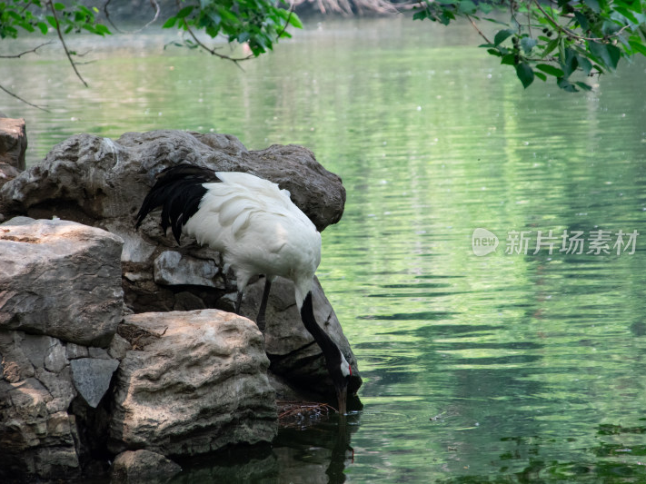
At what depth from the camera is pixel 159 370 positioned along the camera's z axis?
433 inches

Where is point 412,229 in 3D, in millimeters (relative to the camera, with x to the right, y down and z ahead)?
(1131, -162, 23587)

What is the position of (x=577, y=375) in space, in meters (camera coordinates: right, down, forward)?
(1.91, 1.00, 13.96)

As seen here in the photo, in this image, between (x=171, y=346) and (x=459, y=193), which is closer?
(x=171, y=346)

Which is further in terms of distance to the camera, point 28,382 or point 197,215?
point 197,215

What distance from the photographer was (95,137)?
14.3 metres

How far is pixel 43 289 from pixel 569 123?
30130 millimetres

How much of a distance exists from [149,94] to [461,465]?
45.6m

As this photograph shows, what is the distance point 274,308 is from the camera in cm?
1414

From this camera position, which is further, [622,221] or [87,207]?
[622,221]

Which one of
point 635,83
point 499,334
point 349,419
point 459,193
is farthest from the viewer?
point 635,83

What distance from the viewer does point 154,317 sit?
12164mm

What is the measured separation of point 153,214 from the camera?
1435 centimetres

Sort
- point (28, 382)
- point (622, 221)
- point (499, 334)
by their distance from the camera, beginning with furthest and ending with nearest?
point (622, 221), point (499, 334), point (28, 382)

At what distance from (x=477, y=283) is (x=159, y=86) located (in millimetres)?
42694

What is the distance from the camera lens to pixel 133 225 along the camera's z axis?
46.9 feet

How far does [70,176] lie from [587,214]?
11.2 meters

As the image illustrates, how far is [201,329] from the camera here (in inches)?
453

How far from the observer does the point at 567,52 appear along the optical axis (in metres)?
9.95

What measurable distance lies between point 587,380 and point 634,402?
0.92 m

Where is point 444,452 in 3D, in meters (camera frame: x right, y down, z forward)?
(0.75, 1.30, 11.47)

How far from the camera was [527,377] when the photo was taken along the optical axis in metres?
14.0

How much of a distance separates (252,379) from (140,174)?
10.3 ft
